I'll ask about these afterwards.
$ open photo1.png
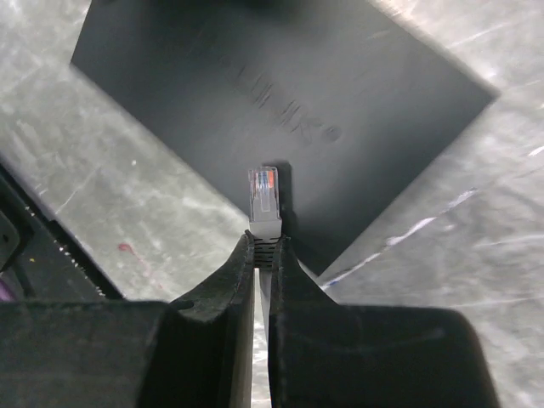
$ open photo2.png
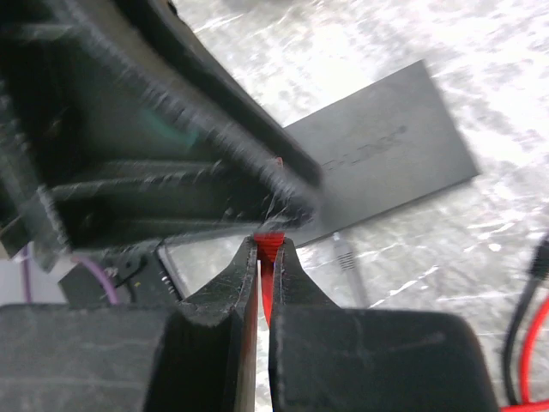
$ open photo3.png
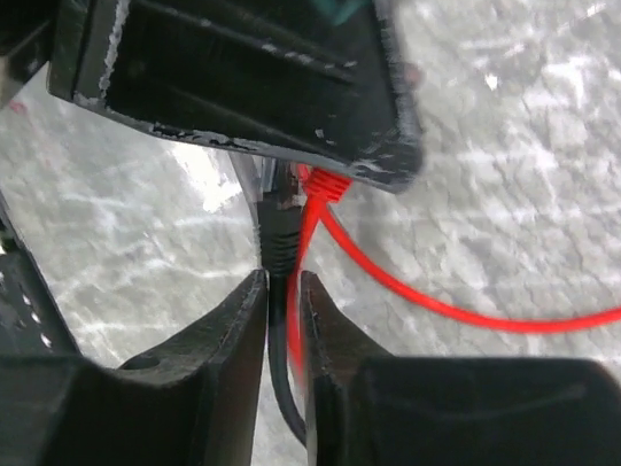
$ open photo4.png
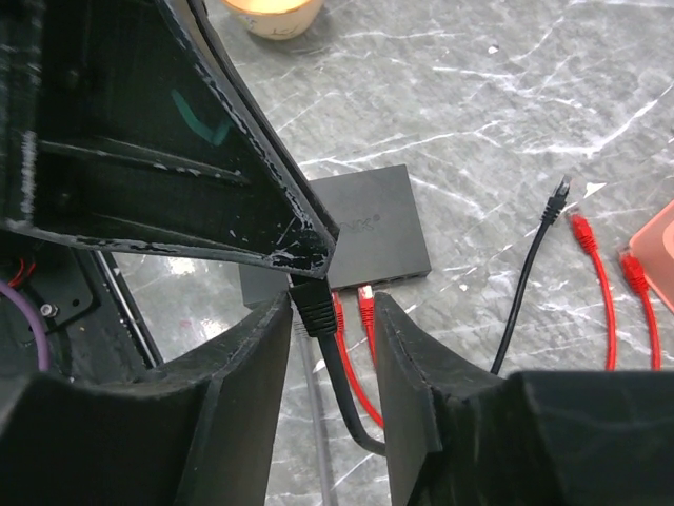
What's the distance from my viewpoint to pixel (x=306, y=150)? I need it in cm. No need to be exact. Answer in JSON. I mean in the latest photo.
{"result_cm": 40}
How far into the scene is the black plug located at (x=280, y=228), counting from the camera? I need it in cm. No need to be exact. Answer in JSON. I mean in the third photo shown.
{"result_cm": 13}
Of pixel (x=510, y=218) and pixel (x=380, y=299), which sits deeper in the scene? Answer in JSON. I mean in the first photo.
{"result": "pixel (x=380, y=299)"}
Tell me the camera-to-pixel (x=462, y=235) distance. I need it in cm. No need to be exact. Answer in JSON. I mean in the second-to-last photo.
{"result_cm": 23}
